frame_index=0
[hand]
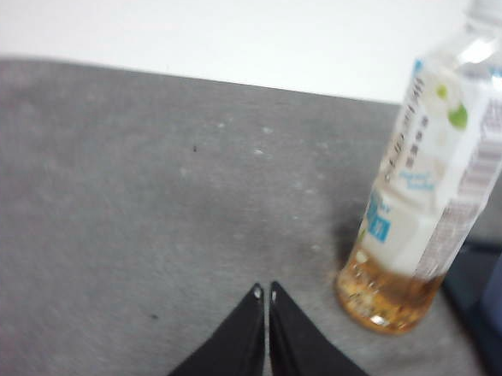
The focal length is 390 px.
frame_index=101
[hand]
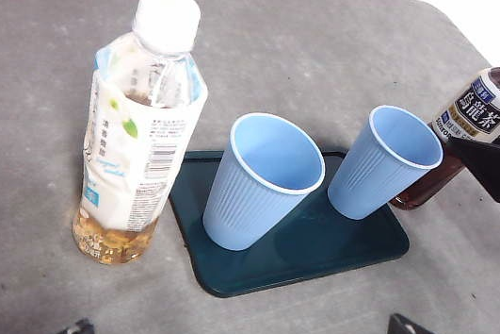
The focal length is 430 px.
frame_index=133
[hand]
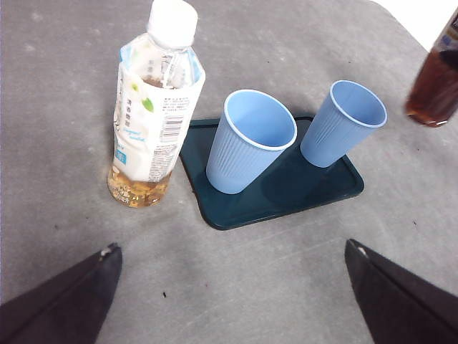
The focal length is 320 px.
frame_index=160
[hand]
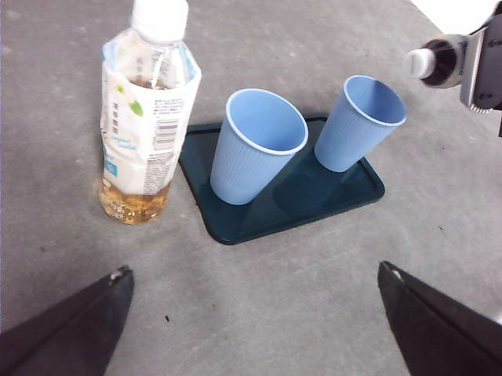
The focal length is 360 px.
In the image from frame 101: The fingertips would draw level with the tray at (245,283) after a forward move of 24.1 cm.
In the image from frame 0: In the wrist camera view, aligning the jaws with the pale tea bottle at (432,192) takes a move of 8.8 cm to the right and 0.2 cm up.
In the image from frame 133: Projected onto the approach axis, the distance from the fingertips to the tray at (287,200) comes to 28.8 cm.
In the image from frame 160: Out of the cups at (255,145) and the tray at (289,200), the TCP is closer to the cups.
